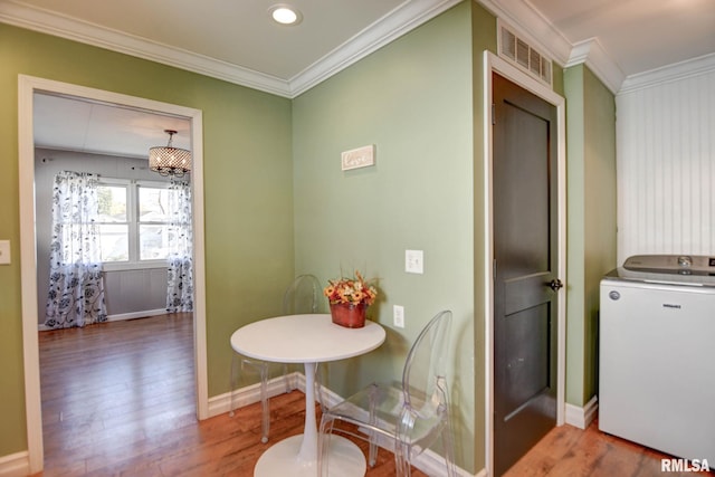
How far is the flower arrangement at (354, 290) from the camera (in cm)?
209.2
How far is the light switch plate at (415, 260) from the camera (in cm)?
199.3
